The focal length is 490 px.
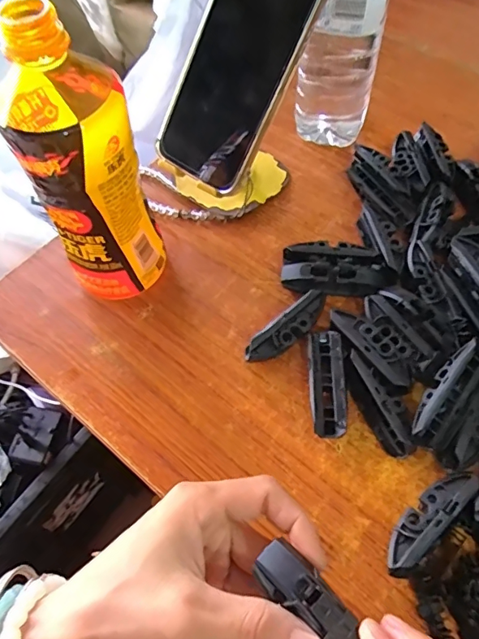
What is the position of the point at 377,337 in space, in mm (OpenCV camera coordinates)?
(91, 12, 322)

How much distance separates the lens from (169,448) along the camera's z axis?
311 millimetres

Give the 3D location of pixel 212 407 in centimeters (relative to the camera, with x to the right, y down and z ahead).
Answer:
(-1.8, 5.8, 32.2)

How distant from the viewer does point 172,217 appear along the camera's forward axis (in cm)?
41.5

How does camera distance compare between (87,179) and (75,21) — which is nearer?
(87,179)

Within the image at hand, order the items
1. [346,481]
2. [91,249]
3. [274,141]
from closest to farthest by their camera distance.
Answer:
[346,481]
[91,249]
[274,141]

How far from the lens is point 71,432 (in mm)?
605

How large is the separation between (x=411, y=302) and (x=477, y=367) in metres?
0.064

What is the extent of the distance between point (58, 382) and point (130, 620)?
0.187 metres

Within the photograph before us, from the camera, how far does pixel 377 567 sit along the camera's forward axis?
0.885 feet

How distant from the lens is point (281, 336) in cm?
32.6

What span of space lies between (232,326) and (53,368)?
0.426 feet

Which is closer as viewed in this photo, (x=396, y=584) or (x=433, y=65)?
(x=396, y=584)

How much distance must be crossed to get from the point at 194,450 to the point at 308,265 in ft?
0.502

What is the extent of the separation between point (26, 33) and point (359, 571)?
0.324m

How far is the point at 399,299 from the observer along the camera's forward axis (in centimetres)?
33.7

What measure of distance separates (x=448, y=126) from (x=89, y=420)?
16.03 inches

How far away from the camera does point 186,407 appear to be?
0.324 metres

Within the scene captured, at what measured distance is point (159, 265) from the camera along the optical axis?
1.205ft

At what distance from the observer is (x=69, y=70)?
0.290 m

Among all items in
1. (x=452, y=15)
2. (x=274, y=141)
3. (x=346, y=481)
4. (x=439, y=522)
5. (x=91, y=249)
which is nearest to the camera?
(x=439, y=522)

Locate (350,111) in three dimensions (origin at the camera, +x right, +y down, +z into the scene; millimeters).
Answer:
(95, -177, 414)
